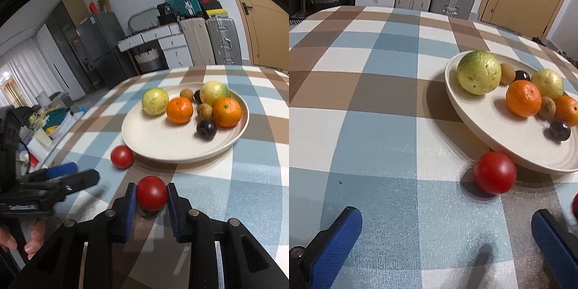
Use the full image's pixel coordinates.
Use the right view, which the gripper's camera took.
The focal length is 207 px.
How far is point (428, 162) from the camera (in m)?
0.16
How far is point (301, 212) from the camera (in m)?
0.11
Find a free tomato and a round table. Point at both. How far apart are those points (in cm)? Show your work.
Free tomato: pixel (495, 171), depth ≈ 13.9 cm
Round table: pixel (371, 127), depth ≈ 16.6 cm
Gap across the image ≈ 10.2 cm
Depth gap = 16.6 − 13.9 = 2.7 cm
Total distance = √(gap across the image² + depth gap²) = √(10.2² + 2.7²) = 10.6 cm
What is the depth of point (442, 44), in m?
0.30
